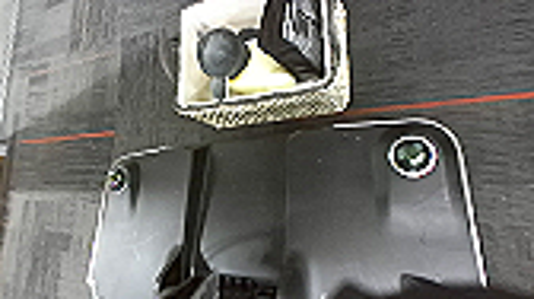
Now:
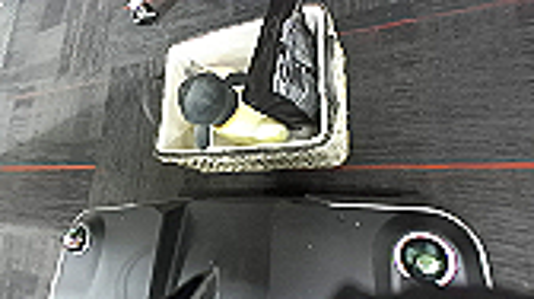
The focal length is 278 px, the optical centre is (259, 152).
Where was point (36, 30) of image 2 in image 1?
[44, 7]
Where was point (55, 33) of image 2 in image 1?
[62, 9]
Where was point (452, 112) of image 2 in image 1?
[443, 55]
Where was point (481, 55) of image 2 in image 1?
[470, 1]
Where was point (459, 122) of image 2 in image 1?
[449, 63]
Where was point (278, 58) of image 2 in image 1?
[286, 8]
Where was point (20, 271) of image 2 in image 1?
[53, 232]
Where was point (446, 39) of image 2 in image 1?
out of view
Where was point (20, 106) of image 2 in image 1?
[35, 83]
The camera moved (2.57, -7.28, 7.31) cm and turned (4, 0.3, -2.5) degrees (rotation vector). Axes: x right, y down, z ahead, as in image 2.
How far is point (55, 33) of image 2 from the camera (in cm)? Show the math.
Match in image 1: (62, 9)
Lens distortion: small
Corrected for the turn = (62, 9) rotated by (-4, -0.3, 2.5) degrees = (72, 24)
Shift in x = 72 − 55 = 17 px
Pixels from centre = 72 − 259 = -187 px
Depth = (focal length × move right − pixels from centre × move ahead) ÷ shift = (278 × 2.57 − (-187) × 7.31) ÷ 17 = (714.46 − (-1366.97)) ÷ 17 = 2081.43 ÷ 17 = 122.4 cm
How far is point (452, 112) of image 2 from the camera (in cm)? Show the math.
Match in image 1: (443, 55)
Lens distortion: small
Corrected for the turn = (443, 55) rotated by (-4, -0.3, 2.5) degrees = (441, 84)
Shift in y = 84 − 112 = -28 px
Pixels from centre = 84 − 152 = -68 px
Depth = (focal length × move down − pixels from centre × move ahead) ÷ shift = (278 × (-7.28) − (-68) × 7.31) ÷ (-28) = (-2023.84 − (-497.08)) ÷ (-28) = -1526.76 ÷ (-28) = 54.5 cm
